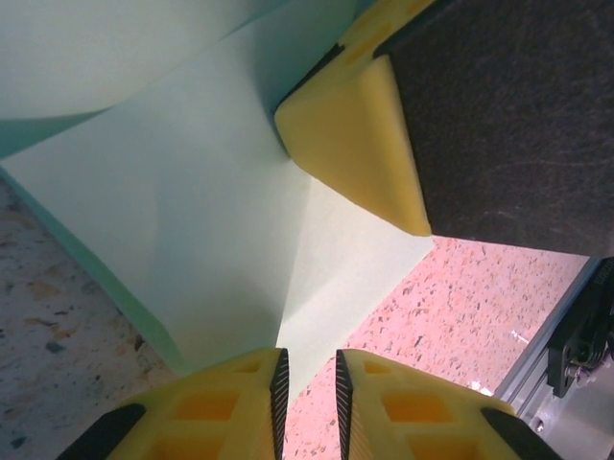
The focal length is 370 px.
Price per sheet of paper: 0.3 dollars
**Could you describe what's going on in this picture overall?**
Pale, greenish-white sheets that look like paper lie on a speckled surface, with a yellow and black object resting over them at the upper right. Two yellow gripper fingers with dark ridged tips reach in from the bottom edge. A metal edge with a black fitting shows at the right.

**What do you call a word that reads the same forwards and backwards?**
A palindrome

**How far apart are the surface at <63, 225> and the surface at <385, 126> in real space, point to point? Give it in centimeters.**
5.9 centimetres

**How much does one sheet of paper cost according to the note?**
0.3 dollars

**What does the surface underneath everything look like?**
It is a pale, pinkish surface covered in small dark and brownish speckles.

**Which one is deeper in the image, the rail at pixel <548, 344> or the sheet at pixel <192, 211>?**
the rail

**Estimate, in the real 3D scene, the distance from the sheet at pixel <192, 211> to the rail at pixel <548, 344>. Give it in centimeters.**
29.6 centimetres

**hey which is further back, the surface at <295, 219> or the surface at <63, 225>**
the surface at <295, 219>

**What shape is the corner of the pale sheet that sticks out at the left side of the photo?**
A pointed corner

